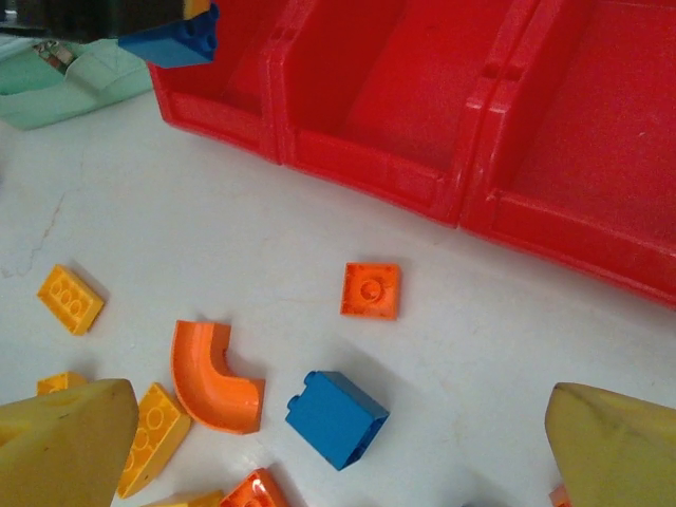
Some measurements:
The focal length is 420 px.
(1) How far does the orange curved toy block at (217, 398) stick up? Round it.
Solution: 2 centimetres
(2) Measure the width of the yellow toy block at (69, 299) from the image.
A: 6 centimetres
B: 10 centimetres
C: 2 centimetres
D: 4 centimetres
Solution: D
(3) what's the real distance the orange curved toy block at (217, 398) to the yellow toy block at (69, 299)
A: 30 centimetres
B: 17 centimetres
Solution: B
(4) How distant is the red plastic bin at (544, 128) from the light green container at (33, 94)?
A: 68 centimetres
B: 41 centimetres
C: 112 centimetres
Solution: B
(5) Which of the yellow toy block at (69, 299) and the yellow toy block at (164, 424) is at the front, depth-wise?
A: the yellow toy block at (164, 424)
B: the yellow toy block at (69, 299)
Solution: A
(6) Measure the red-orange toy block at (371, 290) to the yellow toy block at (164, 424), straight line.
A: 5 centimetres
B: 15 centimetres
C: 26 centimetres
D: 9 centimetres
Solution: B
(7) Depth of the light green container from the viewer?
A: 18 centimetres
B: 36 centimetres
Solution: B
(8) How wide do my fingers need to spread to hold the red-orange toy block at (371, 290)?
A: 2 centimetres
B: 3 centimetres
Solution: B
